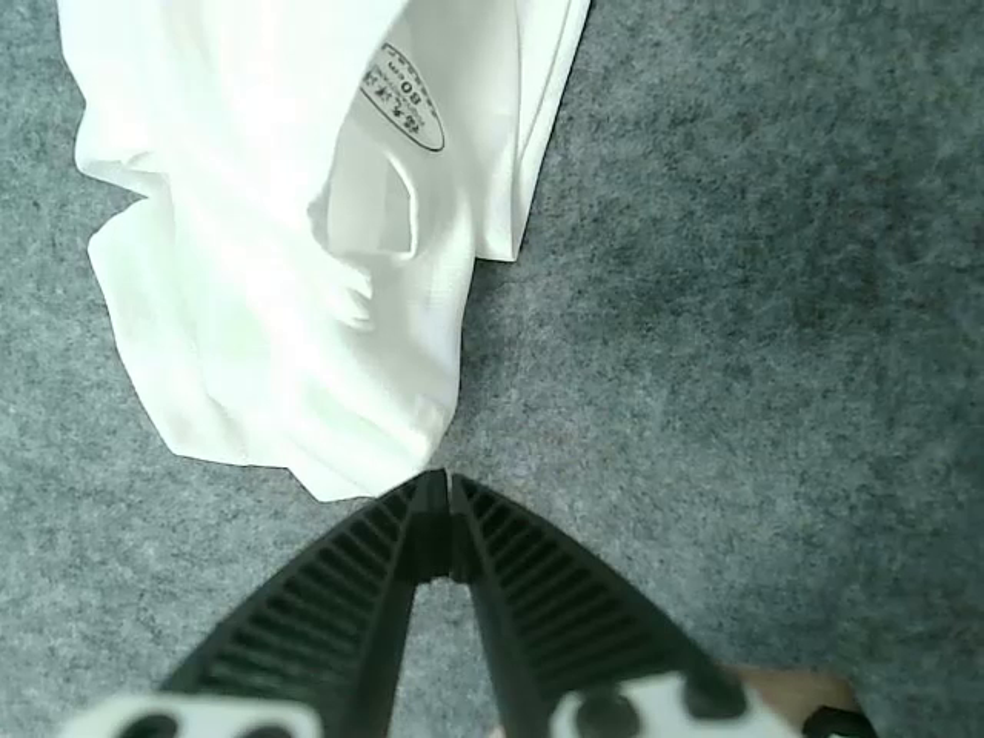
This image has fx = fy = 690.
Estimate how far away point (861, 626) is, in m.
0.203
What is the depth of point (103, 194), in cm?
21.1
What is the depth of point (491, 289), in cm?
20.1
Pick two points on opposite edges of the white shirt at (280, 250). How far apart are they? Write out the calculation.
Real span ≈ 10.5 cm
Edges: (89, 250), (518, 250)
Span in the image = 518 − 89 = 429 px
